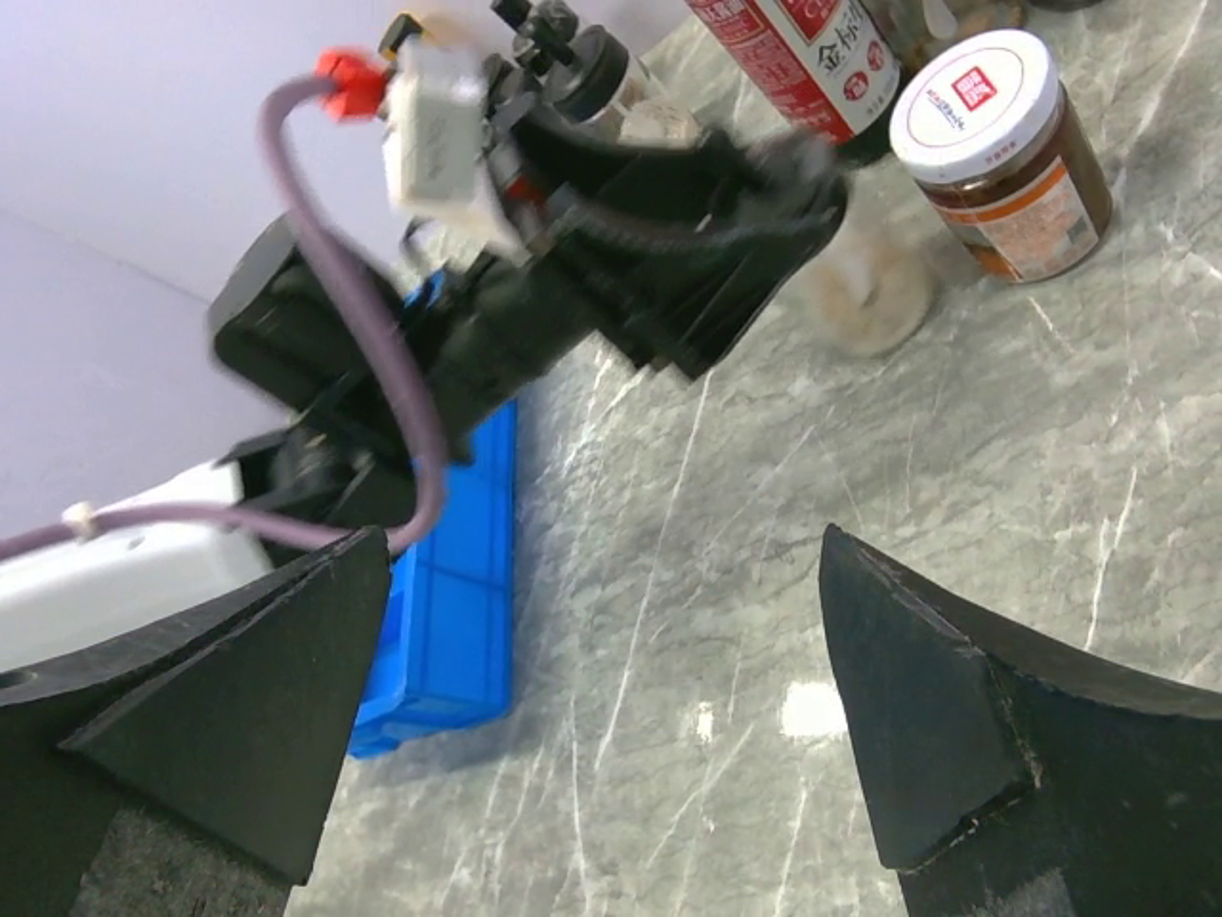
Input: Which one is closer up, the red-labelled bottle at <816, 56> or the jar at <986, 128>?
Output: The jar.
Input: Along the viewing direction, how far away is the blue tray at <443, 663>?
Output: About 457 mm.
